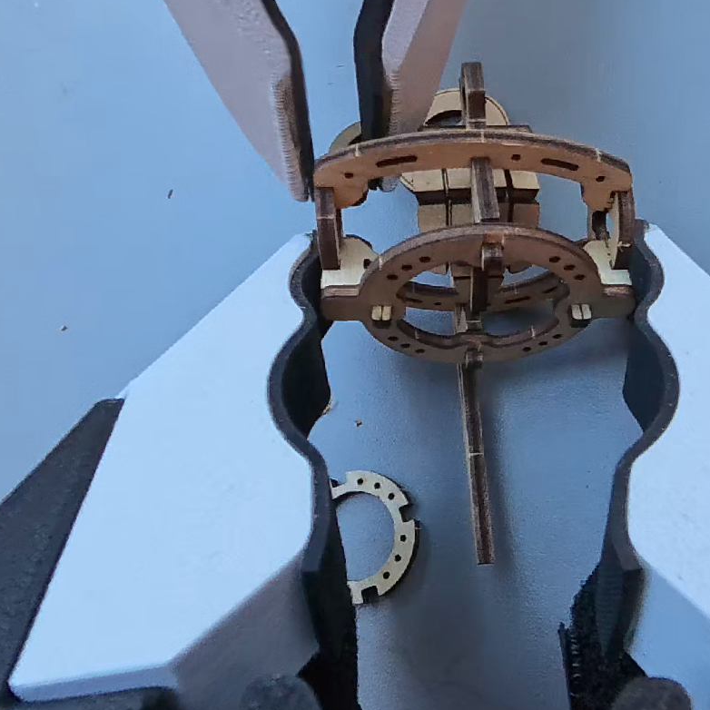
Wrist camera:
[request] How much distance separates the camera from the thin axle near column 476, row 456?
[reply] ~14.1 centimeters
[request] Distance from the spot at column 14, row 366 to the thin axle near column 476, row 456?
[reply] ~12.3 centimeters
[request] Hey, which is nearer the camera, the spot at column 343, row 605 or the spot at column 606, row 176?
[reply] The spot at column 343, row 605
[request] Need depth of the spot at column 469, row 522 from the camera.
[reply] ~14.7 centimeters
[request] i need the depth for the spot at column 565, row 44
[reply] ~16.8 centimeters
